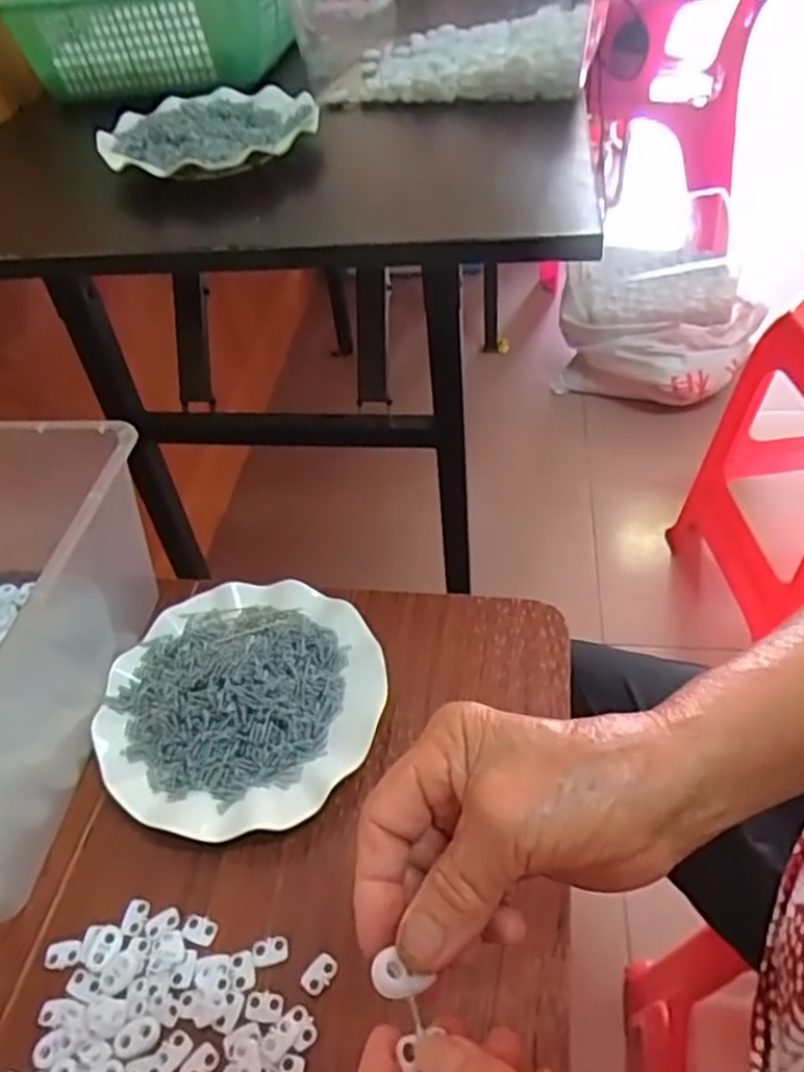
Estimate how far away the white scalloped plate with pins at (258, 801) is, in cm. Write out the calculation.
Endpoints: (95, 715), (382, 715)
True size ≈ 18.7 cm
Size in the image = 382 - 95 = 287 px
Focal length ≈ 750 px
Distance = focal length × true size / size in the image = 750 × 18.7 / 287 = 48.9 cm
